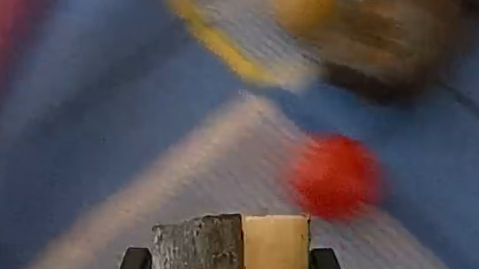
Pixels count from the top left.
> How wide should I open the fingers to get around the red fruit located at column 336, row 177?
About 27 millimeters.
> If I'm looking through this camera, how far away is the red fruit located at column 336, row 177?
154 millimeters from the camera.
